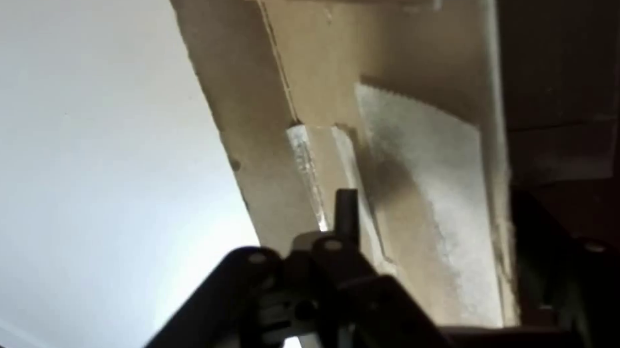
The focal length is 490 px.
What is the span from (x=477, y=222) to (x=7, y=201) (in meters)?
0.432

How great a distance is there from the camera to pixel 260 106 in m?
0.185

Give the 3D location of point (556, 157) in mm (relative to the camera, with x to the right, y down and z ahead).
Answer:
(168, -11, 324)

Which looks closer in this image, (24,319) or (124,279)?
(124,279)

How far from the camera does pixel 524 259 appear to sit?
5.55 inches

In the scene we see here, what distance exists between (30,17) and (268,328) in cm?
31.7

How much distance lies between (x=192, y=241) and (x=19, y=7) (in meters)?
0.212

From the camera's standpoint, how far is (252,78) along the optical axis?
17.9 cm

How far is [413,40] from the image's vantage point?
0.106m

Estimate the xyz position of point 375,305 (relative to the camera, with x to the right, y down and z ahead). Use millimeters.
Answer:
(13, 25, 93)

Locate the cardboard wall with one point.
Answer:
[499,191]

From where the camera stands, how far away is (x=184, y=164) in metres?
0.385

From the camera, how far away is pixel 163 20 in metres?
0.325

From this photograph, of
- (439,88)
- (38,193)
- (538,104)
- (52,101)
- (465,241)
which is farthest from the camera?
(38,193)

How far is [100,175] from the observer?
40.2cm

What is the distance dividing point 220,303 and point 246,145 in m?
0.096

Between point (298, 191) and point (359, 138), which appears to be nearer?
point (359, 138)

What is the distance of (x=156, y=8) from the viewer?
0.322 meters
